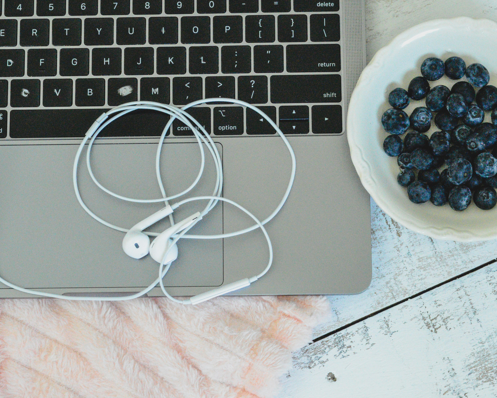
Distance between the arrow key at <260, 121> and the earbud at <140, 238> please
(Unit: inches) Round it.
4 in
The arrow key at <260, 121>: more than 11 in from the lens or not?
yes
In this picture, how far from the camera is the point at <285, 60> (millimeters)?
375 mm
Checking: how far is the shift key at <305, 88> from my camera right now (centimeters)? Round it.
37 cm
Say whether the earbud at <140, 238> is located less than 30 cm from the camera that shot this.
no
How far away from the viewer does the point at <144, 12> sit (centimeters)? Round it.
38 cm
